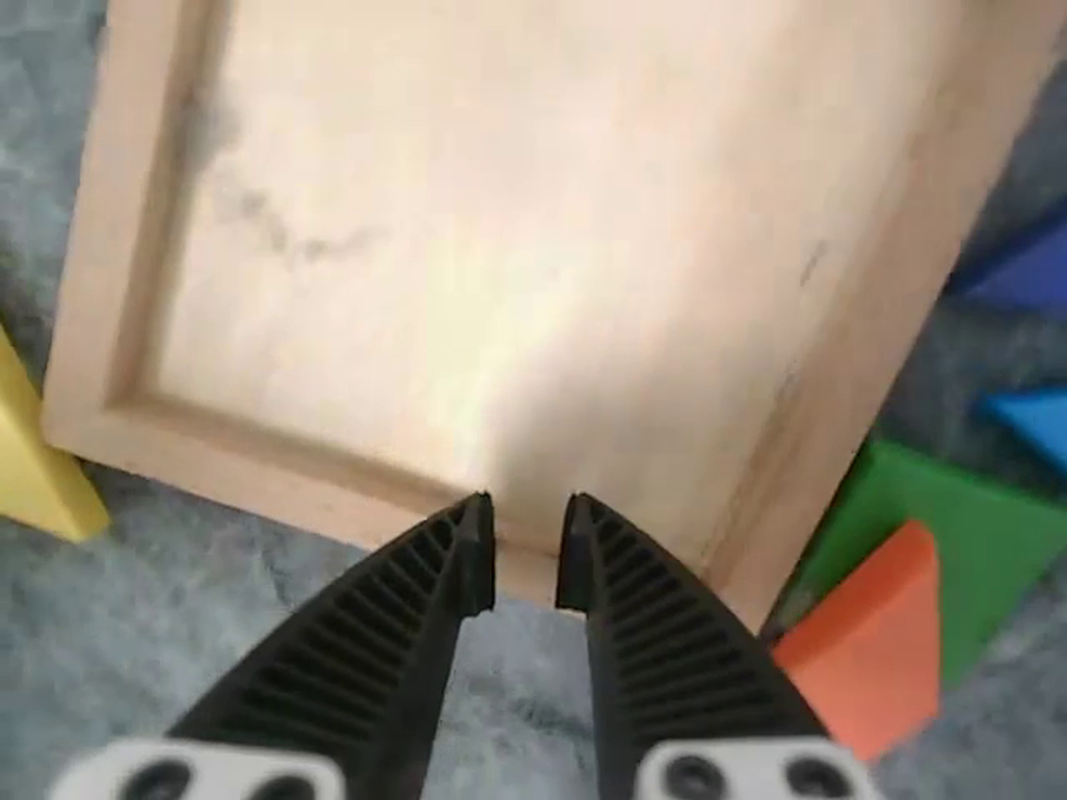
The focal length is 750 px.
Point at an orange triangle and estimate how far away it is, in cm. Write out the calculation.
Location: (859, 642)
Endpoints: (838, 586), (939, 698)
Span in the image = √((939 − 838)² + (698 − 586)²) = 151 px
Physical span ≈ 2.5 cm
Depth = focal length × physical span ÷ span in the image = 750 × 2.5 ÷ 151 = 12.4 cm
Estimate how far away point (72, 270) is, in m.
0.114
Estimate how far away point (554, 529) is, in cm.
13.0
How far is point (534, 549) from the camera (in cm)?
12.8
